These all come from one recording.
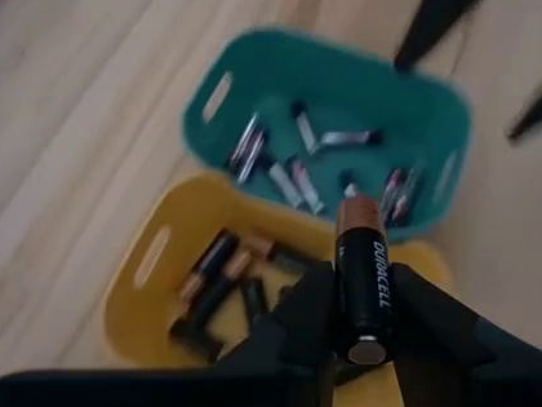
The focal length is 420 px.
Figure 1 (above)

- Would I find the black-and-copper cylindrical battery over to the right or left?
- right
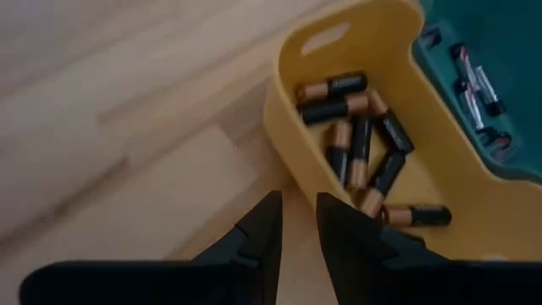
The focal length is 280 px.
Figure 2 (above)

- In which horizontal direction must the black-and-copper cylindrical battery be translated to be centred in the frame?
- left
